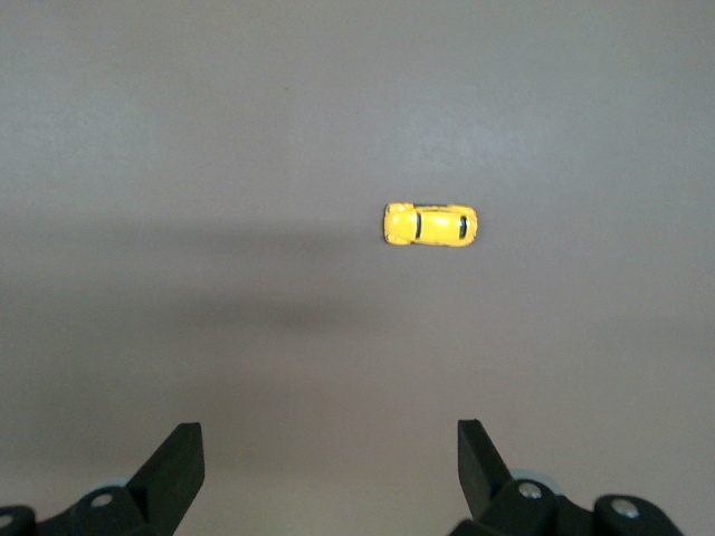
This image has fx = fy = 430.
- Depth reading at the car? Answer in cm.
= 46.5
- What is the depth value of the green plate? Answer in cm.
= can't see any green plate
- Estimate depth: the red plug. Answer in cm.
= no red plug visible
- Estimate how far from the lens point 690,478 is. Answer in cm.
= 54.9
